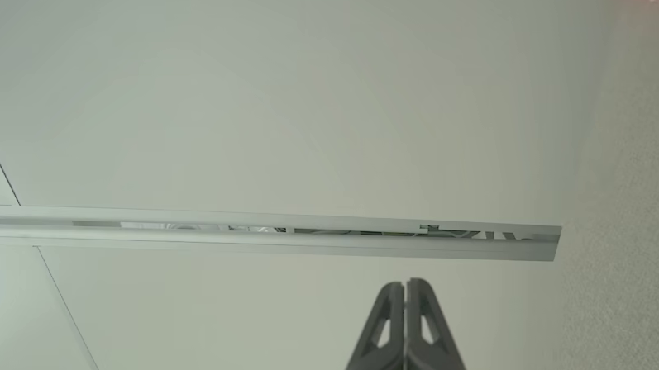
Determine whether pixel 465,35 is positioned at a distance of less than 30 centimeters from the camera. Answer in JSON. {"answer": false}
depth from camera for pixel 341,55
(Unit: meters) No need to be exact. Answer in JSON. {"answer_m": 0.64}
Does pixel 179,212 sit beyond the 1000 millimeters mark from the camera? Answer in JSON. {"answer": false}
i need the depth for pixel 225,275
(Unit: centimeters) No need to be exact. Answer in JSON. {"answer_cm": 81}
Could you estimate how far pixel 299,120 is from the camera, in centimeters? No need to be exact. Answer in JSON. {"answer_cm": 69}
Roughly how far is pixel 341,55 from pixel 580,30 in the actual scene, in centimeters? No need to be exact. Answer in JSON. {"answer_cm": 34}
